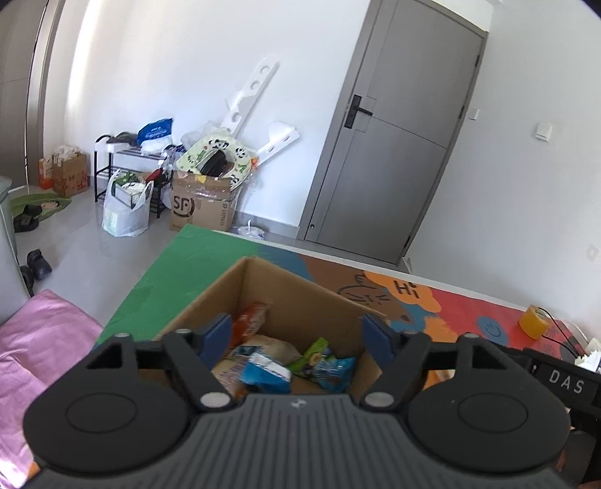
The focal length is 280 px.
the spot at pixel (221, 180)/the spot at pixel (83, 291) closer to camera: the spot at pixel (83, 291)
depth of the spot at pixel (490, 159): 1.27 m
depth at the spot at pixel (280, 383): 0.21 m
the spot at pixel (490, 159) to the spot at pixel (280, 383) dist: 1.66 m
